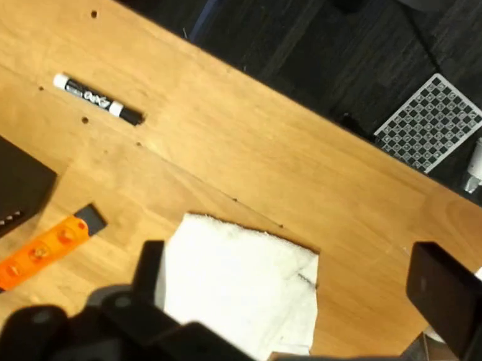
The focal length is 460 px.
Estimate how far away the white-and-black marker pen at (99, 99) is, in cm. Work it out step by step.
Real size ≈ 12.4 cm
Edges: (54, 77), (142, 121)
Size in the image = √((142 - 54)² + (121 - 77)²) = 98 px
Depth = focal length · real size / size in the image = 460 · 12.4 / 98 = 58.2 cm
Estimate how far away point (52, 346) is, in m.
0.099
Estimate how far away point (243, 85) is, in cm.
54.2
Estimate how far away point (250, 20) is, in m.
1.439
